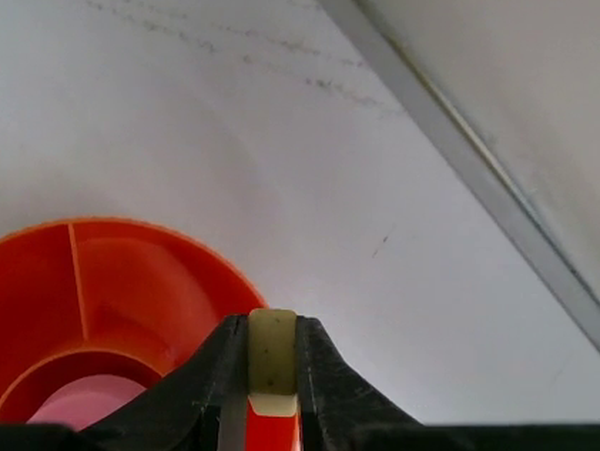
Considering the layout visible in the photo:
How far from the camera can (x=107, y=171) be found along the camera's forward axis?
0.958 feet

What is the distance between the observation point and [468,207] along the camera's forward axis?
346 millimetres

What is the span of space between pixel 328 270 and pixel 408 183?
7.2cm

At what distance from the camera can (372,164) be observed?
332mm

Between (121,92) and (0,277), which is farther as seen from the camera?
(121,92)

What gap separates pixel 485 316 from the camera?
344 millimetres

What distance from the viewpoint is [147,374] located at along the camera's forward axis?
21.6 cm

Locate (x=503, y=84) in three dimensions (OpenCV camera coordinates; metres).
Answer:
(0.115, -0.079, 0.322)

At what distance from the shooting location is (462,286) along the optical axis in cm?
34.2

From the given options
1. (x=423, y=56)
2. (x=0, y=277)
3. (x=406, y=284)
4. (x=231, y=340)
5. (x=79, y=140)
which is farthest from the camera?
(x=423, y=56)

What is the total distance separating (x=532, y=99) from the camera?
311 millimetres

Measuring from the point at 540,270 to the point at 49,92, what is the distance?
31.2 centimetres

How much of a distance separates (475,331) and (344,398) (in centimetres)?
27.6

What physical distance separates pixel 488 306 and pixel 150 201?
0.694 feet

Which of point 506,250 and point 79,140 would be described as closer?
point 79,140

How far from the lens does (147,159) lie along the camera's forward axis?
0.30m

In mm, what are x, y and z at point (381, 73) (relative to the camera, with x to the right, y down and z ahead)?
(49, -91, 344)

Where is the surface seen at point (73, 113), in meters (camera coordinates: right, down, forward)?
(-0.117, -0.057, 0.290)

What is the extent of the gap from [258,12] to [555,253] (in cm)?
24.5

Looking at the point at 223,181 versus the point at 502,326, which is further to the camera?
the point at 502,326

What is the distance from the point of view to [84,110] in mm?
291

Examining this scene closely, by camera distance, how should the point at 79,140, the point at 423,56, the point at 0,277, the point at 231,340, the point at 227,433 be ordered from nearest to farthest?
the point at 227,433, the point at 231,340, the point at 0,277, the point at 79,140, the point at 423,56

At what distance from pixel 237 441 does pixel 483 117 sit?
298mm
